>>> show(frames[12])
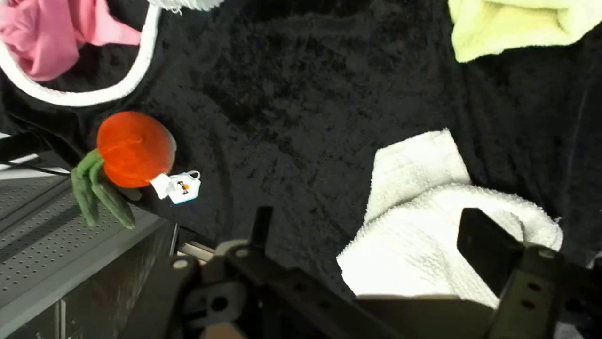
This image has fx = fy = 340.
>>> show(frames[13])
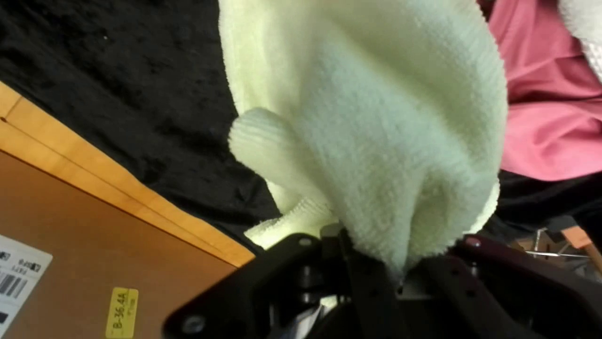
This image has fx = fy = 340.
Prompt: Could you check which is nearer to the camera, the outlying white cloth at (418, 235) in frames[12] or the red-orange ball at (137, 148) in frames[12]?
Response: outlying white cloth

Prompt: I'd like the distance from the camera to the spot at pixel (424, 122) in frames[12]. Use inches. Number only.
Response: 11.6

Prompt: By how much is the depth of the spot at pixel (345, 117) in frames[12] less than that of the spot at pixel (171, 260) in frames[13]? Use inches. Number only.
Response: 3.9

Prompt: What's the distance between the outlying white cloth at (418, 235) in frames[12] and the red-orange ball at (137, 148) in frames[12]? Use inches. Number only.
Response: 10.8

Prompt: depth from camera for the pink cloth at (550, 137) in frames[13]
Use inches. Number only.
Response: 9.6

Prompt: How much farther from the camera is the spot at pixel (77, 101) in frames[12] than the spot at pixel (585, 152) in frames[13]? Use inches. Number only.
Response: 5.1

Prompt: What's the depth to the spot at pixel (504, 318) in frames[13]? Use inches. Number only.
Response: 3.0

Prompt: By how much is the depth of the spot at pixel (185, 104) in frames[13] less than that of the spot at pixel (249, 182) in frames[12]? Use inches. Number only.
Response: 3.3

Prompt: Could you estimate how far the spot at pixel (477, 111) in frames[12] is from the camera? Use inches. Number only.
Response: 11.0

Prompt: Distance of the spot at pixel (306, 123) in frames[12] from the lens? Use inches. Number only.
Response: 13.1

